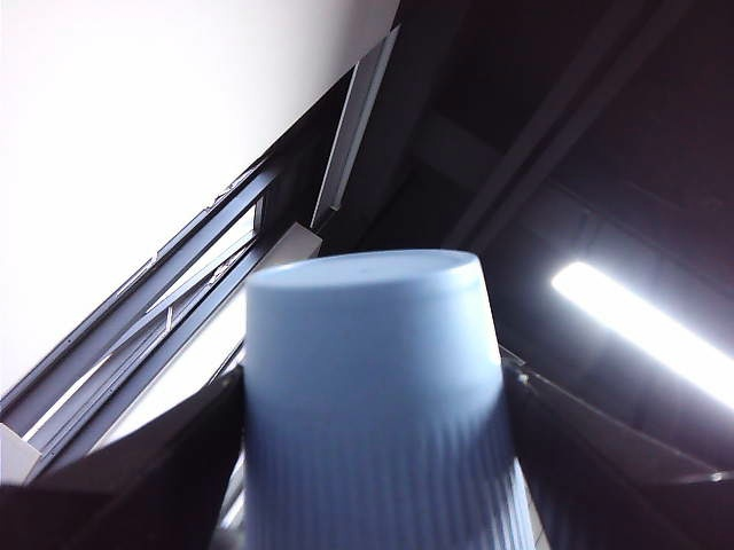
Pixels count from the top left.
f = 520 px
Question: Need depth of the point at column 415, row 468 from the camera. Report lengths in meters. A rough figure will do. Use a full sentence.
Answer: The point at column 415, row 468 is at a depth of 0.10 m.

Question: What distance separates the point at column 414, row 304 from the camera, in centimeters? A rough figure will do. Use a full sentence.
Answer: The camera sees the point at column 414, row 304 at a depth of 10 cm.

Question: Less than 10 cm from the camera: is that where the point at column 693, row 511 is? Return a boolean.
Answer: true

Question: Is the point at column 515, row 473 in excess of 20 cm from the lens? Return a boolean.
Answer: false

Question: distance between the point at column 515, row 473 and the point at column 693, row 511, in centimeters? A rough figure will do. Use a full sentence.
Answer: Measured in 3D, the distance from the point at column 515, row 473 to the point at column 693, row 511 is 5 cm.

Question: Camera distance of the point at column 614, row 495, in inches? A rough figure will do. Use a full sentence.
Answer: In this image, the depth of the point at column 614, row 495 is roughly 3 in.

